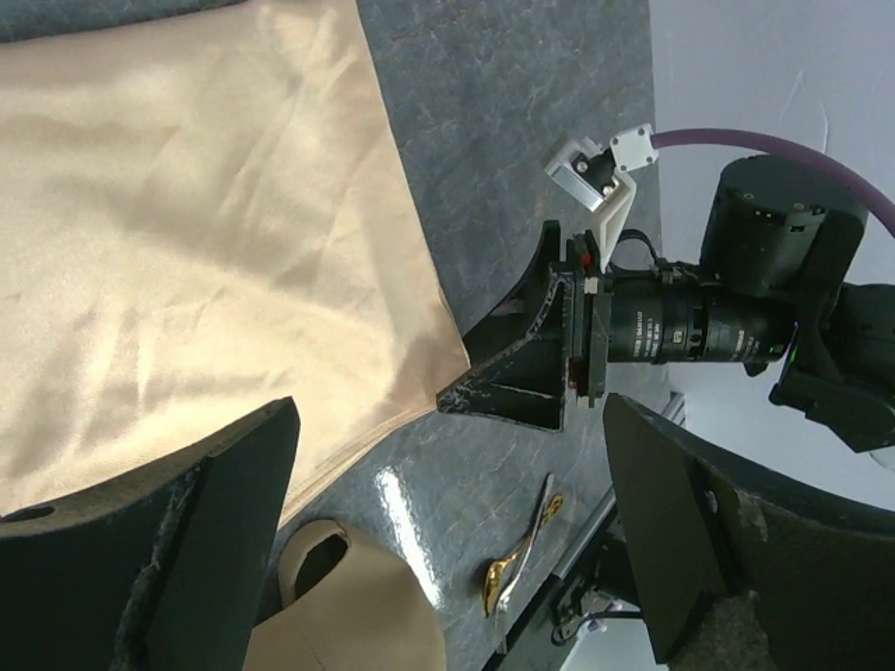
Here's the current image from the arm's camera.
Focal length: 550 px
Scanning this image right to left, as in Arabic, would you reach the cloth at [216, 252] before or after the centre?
After.
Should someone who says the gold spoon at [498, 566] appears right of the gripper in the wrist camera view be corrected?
No.
